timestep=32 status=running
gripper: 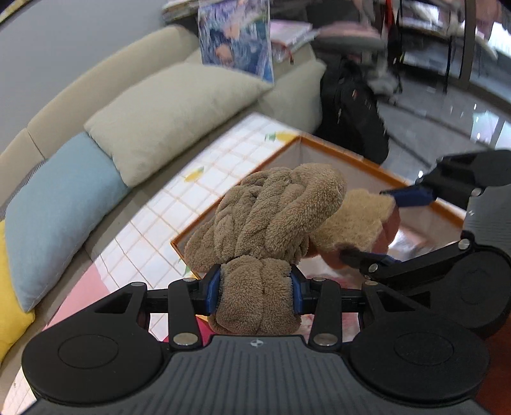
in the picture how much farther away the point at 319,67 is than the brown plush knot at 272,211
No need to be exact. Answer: Approximately 633 mm.
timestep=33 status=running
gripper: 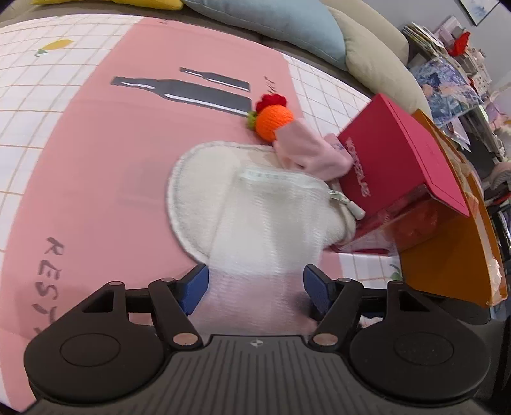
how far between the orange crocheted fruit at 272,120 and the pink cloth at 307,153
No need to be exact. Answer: Approximately 64 mm.
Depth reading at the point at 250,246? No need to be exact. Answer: Approximately 185 mm.
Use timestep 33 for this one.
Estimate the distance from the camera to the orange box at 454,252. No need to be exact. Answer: Approximately 198 mm.
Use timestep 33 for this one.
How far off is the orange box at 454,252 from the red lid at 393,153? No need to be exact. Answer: Approximately 149 mm.
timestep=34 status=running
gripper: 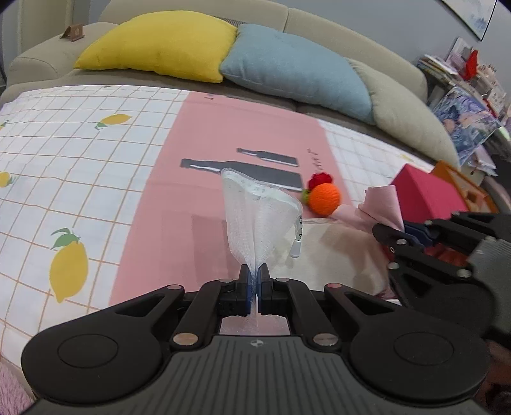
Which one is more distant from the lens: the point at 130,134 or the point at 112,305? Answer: The point at 130,134.
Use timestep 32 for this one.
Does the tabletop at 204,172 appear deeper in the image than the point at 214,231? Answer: Yes.
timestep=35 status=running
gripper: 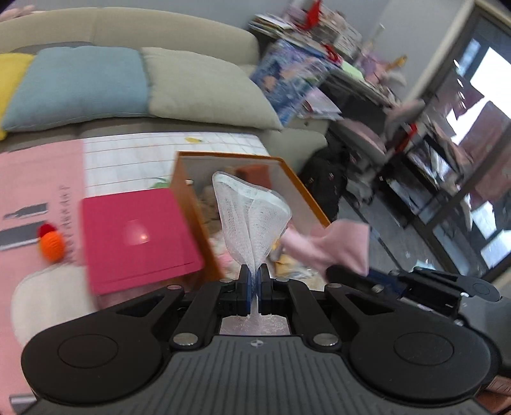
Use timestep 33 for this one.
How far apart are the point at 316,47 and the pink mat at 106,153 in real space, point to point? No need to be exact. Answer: Approximately 521 mm.
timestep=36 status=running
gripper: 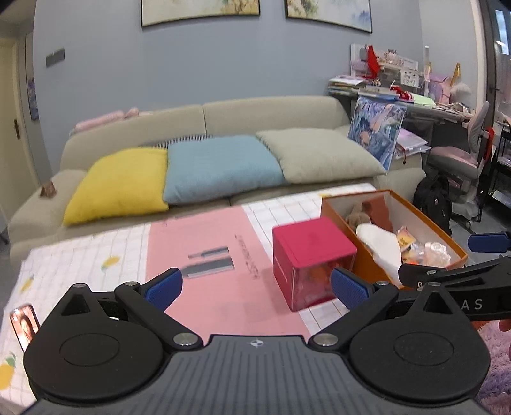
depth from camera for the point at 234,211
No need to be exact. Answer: Approximately 726 mm.
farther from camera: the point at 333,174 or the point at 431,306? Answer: The point at 333,174.
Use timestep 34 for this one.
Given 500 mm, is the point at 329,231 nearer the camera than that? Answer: Yes.
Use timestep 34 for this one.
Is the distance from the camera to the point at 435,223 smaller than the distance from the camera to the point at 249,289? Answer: No.
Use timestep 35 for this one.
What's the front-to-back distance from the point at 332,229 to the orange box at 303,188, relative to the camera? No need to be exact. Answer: Approximately 241 mm.
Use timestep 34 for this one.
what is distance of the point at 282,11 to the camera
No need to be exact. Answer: Approximately 847 mm.
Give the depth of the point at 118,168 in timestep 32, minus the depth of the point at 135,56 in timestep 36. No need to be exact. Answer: -671 mm.
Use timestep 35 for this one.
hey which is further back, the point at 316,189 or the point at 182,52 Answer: The point at 316,189.
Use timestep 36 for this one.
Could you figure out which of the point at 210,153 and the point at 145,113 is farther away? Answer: The point at 145,113.
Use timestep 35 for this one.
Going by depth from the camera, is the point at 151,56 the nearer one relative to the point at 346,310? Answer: No.
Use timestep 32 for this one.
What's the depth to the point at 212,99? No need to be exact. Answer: Approximately 508 mm.
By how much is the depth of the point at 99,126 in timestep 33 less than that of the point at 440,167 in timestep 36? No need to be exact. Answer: 1093 mm.
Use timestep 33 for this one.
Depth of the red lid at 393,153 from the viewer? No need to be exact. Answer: Approximately 166 mm.
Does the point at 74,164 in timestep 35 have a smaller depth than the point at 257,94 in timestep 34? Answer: Yes.
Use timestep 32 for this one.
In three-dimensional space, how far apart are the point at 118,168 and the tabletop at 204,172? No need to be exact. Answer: Approximately 196 mm.
